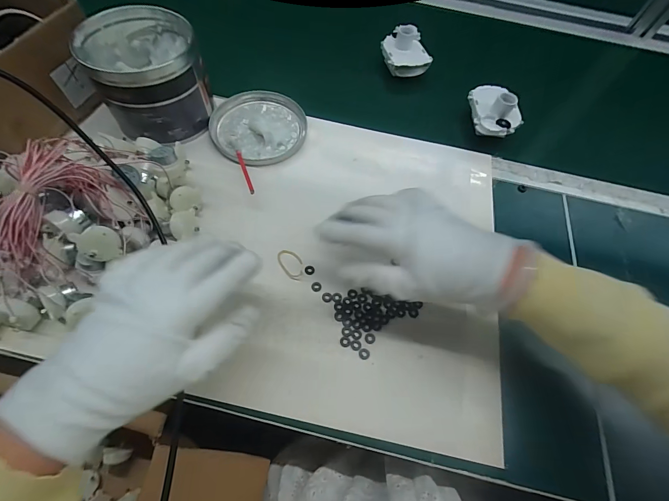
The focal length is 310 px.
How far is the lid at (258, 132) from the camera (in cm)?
44.2
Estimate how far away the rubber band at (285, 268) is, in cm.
34.6
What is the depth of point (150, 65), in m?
0.347
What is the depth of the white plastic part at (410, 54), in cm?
51.1
